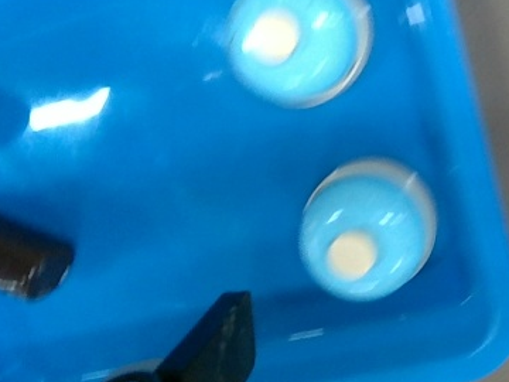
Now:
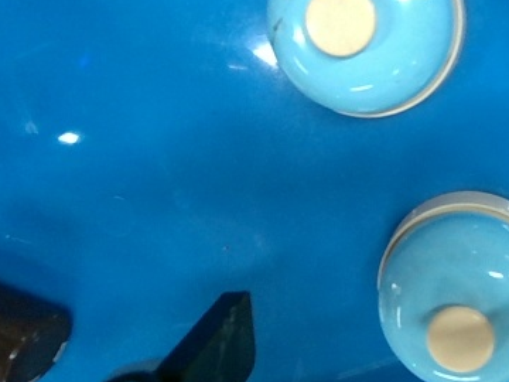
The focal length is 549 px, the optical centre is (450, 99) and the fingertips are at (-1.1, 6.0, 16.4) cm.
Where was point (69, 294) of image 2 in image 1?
[72, 233]
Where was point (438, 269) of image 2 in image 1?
[342, 210]
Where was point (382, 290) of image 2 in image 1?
[305, 225]
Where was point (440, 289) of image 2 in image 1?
[342, 222]
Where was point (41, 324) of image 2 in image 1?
[49, 253]
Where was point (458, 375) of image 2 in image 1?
[350, 280]
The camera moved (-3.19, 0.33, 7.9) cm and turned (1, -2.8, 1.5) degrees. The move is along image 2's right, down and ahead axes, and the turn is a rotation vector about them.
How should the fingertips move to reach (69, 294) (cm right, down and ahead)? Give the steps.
Same point in image 1: (72, 233)
Lens distortion: small
Without the rotation = (72, 233) rotated by (-1, 2.8, -1.5) degrees = (112, 248)
Parallax in y = 248 − 294 = -46 px
Pixels from centre = 248 − 99 = 149 px
Depth = (focal length × move down − pixels from centre × move ahead) / parallax = (549 × 0.33 − 149 × 7.9) / (-46) = (181.17 − 1177.1) / (-46) = -995.93 / (-46) = 21.7 cm
Right of the camera ≈ -15.2 cm
Down from the camera ≈ 7.8 cm
From the fingertips = (right, down, depth) − fingertips = (-15.2, 7.8, 21.7) − (-1.1, 6.0, 16.4) = (-14.1, 1.8, 5.3) cm
Would the fingertips close on that exact spot? no
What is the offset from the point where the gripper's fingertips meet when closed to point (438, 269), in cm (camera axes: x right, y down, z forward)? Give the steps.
Same point in image 1: (342, 210)
Lens distortion: small
Without the rotation = (342, 210) rotated by (-1, 2.8, -1.5) degrees = (372, 221)
Parallax in x = 372 − 438 = -66 px
Pixels from centre = 372 − 450 = -78 px
Depth = (focal length × move right − pixels from centre × move ahead) / parallax = (549 × (-3.19) − (-78) × 7.9) / (-66) = (-1751.31 − (-616.2)) / (-66) = -1135.11 / (-66) = 17.2 cm
Right of the camera = (x − centre x) × depth / focal length = (438 − 450) × 17.2 / 549 = -0.4 cm
Down from the camera = (y − centre y) × depth / focal length = (269 − 99) × 17.2 / 549 = 5.3 cm
From the fingertips = (right, down, depth) − fingertips = (-0.4, 5.3, 17.2) − (-1.1, 6.0, 16.4) = (0.7, -0.7, 0.8) cm
Would the fingertips close on that exact spot? maybe
